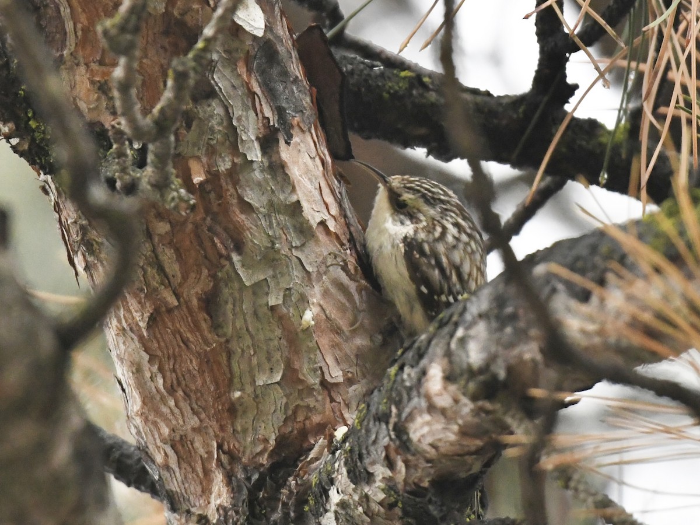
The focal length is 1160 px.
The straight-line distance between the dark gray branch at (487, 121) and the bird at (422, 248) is 6.5 centimeters.
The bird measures 4.5 centimeters across.
